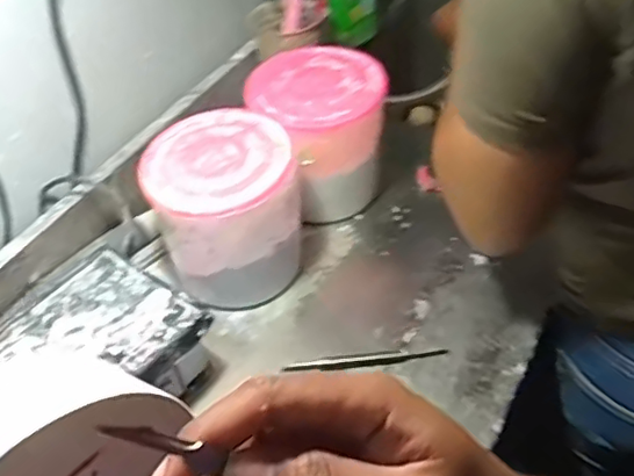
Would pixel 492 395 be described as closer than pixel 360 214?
Yes

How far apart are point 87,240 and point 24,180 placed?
0.312 ft

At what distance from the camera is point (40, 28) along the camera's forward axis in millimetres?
686

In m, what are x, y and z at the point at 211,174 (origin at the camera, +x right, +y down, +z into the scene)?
(-0.105, -0.063, 0.671)

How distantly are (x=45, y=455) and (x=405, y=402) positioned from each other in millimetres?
277

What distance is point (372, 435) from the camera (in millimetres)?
241

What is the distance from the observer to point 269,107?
0.755 metres

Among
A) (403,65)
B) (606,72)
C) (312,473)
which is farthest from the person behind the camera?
(403,65)

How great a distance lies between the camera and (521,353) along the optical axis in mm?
678

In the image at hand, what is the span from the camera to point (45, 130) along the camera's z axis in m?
0.724

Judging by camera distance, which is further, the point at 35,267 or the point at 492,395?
the point at 35,267

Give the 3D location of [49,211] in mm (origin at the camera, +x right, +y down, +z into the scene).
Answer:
(-297, -29, 747)

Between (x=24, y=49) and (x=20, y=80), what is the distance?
0.106 ft

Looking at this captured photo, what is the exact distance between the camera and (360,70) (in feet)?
2.558

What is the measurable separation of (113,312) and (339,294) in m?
0.249

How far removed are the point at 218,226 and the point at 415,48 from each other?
76.5 cm

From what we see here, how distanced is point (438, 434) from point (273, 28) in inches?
31.00

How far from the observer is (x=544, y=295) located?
2.275 feet

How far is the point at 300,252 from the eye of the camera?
783 mm

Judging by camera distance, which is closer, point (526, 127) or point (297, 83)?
point (526, 127)

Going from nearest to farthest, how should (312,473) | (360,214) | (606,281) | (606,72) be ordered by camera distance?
(312,473), (606,72), (606,281), (360,214)

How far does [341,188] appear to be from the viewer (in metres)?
0.802

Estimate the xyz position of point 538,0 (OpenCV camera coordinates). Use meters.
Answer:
(0.132, -0.142, 0.401)
